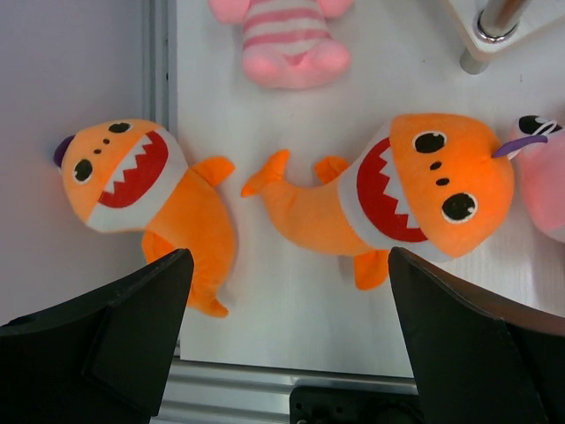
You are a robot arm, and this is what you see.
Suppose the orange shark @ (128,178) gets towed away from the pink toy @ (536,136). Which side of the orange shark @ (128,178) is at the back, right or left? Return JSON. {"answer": "right"}
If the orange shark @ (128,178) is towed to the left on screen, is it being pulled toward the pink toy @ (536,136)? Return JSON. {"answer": "no"}
